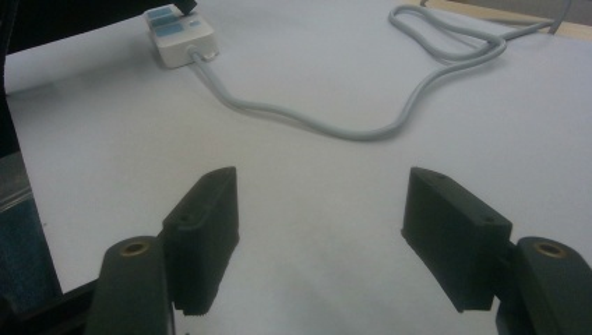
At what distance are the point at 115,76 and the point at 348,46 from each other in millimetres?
282

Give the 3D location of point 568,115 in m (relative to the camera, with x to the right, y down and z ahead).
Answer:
(0.224, -0.043, 0.247)

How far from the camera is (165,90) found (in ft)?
1.07

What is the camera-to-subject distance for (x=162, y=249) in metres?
0.07

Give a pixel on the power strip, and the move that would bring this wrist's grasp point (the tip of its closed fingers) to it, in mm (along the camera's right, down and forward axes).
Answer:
[180,34], offset (-146, -165, 248)

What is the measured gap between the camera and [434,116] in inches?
10.23

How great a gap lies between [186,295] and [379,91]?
26.7cm

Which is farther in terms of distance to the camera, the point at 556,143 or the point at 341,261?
the point at 556,143

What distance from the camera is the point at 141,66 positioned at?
373mm

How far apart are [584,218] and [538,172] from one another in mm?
39

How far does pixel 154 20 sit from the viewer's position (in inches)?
15.59

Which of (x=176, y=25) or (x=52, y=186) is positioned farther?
(x=176, y=25)

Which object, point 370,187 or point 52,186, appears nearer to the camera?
point 370,187

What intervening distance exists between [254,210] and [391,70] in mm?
210

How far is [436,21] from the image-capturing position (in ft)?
1.23

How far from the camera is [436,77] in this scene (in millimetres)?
288

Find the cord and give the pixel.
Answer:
(307, 120)

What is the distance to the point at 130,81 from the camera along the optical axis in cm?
35.1

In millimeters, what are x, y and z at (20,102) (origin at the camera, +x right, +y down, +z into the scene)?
(-314, -74, 344)
